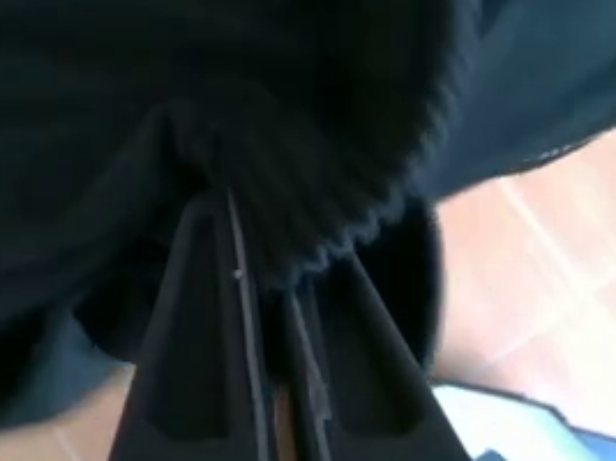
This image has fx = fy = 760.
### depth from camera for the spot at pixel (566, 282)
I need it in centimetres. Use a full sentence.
Seen from the camera, the spot at pixel (566, 282) lies at a depth of 130.5 centimetres.

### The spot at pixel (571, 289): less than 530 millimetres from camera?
No.

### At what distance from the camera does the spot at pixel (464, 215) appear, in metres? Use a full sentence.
Looking through the camera, the spot at pixel (464, 215) is about 1.306 metres away.

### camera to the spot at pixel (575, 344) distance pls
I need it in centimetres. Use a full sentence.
The spot at pixel (575, 344) is at a depth of 128.5 centimetres.

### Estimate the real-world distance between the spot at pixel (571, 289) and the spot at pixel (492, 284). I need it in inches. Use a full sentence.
The straight-line distance between the spot at pixel (571, 289) and the spot at pixel (492, 284) is 5.0 inches.

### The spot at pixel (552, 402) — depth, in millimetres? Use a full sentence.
In camera coordinates, the spot at pixel (552, 402) has a depth of 1261 millimetres.

